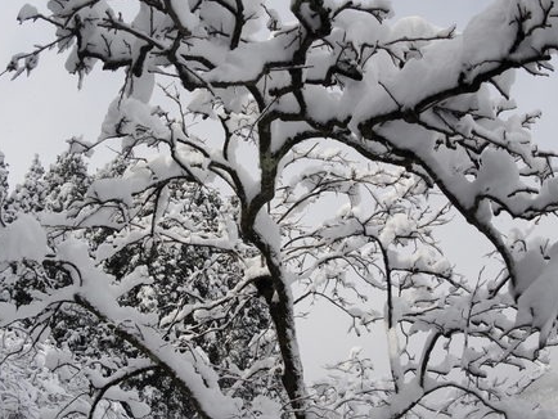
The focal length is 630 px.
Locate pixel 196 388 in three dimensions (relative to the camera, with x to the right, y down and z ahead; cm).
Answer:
(-63, 136, 471)

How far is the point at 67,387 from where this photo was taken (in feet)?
35.9

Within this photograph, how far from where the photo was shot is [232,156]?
18.8 feet

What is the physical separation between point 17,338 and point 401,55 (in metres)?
9.76

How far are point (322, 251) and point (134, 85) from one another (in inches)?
154

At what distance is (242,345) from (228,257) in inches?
537

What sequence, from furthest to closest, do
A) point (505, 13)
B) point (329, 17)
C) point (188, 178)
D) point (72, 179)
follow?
point (72, 179), point (188, 178), point (329, 17), point (505, 13)

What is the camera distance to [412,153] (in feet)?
12.4

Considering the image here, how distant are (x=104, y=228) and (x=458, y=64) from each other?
3.59m

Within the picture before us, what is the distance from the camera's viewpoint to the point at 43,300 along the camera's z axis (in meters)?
4.39

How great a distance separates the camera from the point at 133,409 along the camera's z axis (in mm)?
5206

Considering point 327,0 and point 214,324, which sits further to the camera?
point 214,324

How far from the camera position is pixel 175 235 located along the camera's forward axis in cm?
652

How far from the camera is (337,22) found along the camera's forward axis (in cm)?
415

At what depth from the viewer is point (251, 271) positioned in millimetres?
6401

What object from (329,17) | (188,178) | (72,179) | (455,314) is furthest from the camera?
(72,179)

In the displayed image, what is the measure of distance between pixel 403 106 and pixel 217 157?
2.41m

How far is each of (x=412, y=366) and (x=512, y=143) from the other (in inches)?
93.2

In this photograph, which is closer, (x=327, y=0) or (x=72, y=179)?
(x=327, y=0)

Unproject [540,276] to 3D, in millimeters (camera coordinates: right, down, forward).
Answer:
(1547, 399, 3656)

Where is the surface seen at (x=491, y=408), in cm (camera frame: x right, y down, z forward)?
(156, 145, 450)

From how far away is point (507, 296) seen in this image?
4.29 m

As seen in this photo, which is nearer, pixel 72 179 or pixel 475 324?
pixel 475 324
